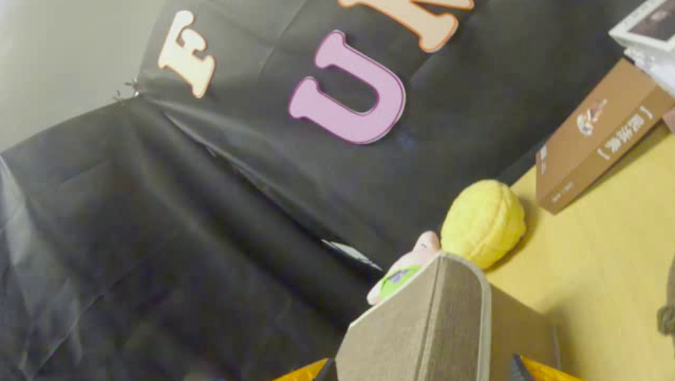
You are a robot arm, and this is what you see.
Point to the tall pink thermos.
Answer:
I can't tell, because I don't see any tall pink thermos.
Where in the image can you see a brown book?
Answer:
603,132
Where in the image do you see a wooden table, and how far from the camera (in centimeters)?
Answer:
640,238, 26.9 centimeters
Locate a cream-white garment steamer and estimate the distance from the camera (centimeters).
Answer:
This image doesn't seem to have a cream-white garment steamer in it.
